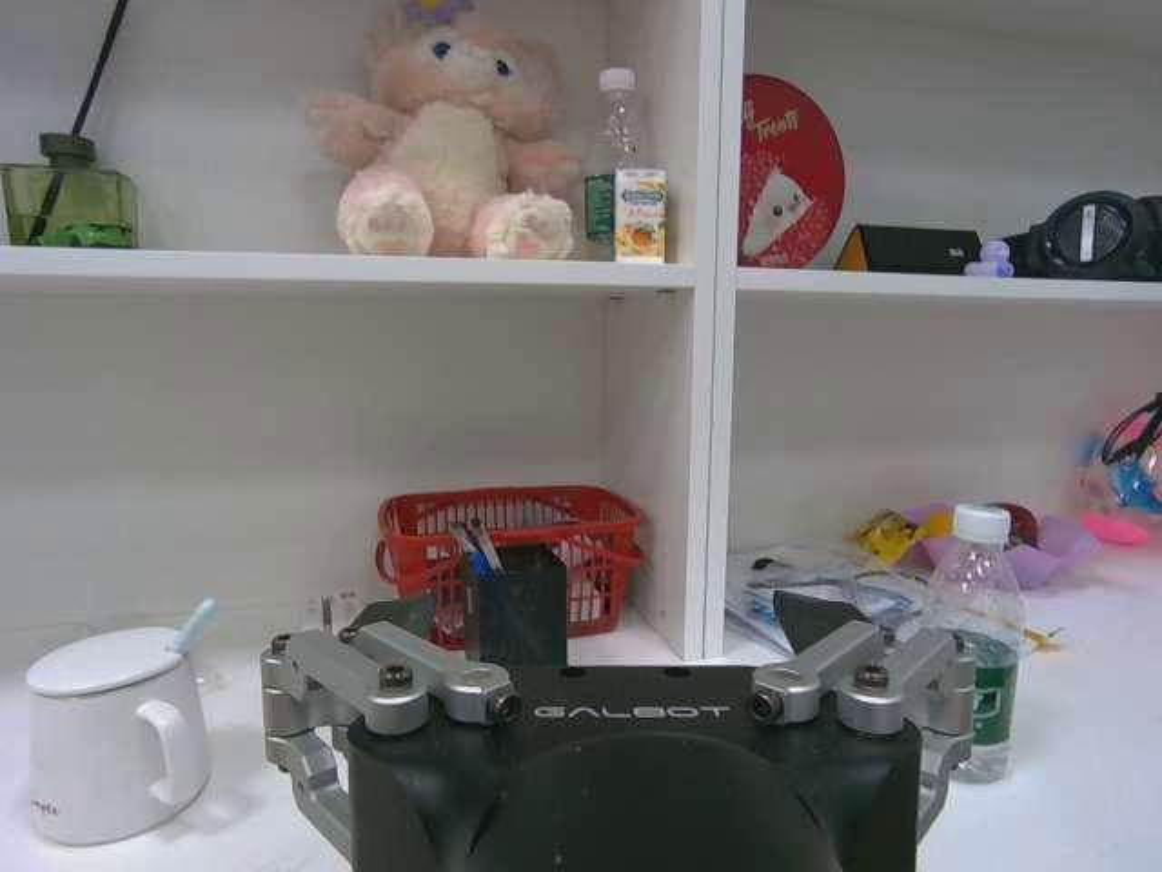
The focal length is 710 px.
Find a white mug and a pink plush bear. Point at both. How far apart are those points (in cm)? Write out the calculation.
White mug: pixel (118, 727), depth ≈ 39.5 cm
Pink plush bear: pixel (462, 173), depth ≈ 62.1 cm
Gap across the image ≈ 42.6 cm
Depth gap = 62.1 − 39.5 = 22.6 cm
Straight-line distance = √(gap across the image² + depth gap²) = √(42.6² + 22.6²) = 48.2 cm
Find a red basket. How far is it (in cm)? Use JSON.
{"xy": [590, 527], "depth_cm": 64.8}
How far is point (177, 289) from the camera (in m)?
0.58
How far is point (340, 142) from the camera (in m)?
0.62
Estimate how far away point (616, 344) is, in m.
0.78
